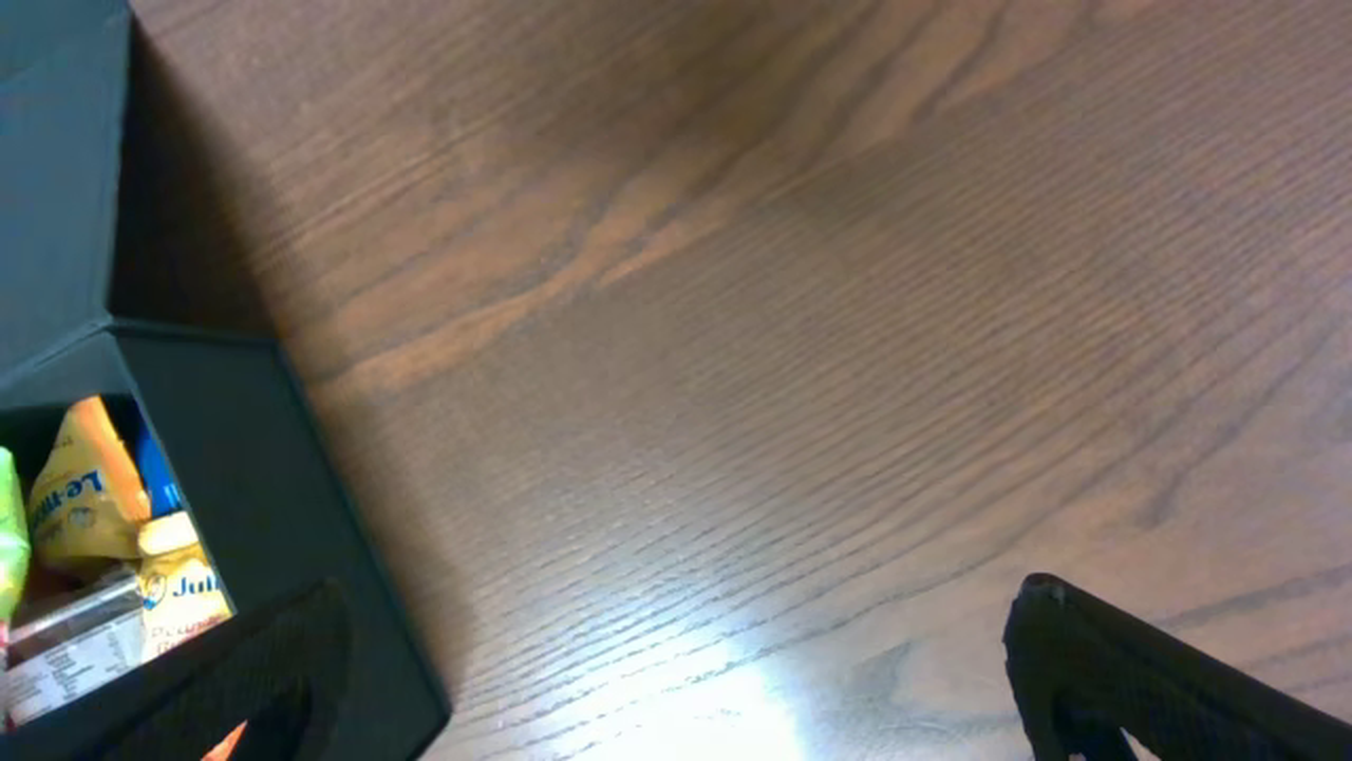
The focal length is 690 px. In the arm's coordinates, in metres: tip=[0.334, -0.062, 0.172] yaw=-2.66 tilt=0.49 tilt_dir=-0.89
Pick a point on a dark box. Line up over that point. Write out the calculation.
Dark box: at (208, 381)
Going straight down, the gripper lands at: (719, 487)
Error right in the picture ≈ -0.184 m
Error up in the picture ≈ 0.041 m
Picture right, in the arm's axes = (cos(yaw), sin(yaw)) = (cos(-2.66), sin(-2.66)) = (-0.886, -0.463)
Picture up, in the arm's axes = (-sin(yaw), cos(yaw)) = (0.463, -0.886)
Move = error right × picture right + error up × picture up = -0.184 × (-0.886, -0.463) + 0.041 × (0.463, -0.886) = (0.182, 0.049) m
New position = tip + move = (0.334, -0.062) + (0.182, 0.049) = (0.516, -0.013) m
Length of the move = √(0.182² + 0.049²) = 0.188 m
Lined up to begin with (within 0.02 m)? 0.188 ≥ 0.02, so no
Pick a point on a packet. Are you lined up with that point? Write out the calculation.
Packet: at (87, 504)
Going straight down, the gripper lands at: (719, 487)
Error right in the picture ≈ -0.234 m
Error up in the picture ≈ -0.005 m
Picture right, in the arm's axes = (cos(yaw), sin(yaw)) = (cos(-2.66), sin(-2.66)) = (-0.886, -0.463)
Picture up, in the arm's axes = (-sin(yaw), cos(yaw)) = (0.463, -0.886)
Move = error right × picture right + error up × picture up = -0.234 × (-0.886, -0.463) + (-0.005) × (0.463, -0.886) = (0.205, 0.113) m
New position = tip + move = (0.334, -0.062) + (0.205, 0.113) = (0.539, 0.051) m
Length of the move = √(0.205² + 0.113²) = 0.234 m
Lined up (within 0.02 m)? 0.234 ≥ 0.02, so no
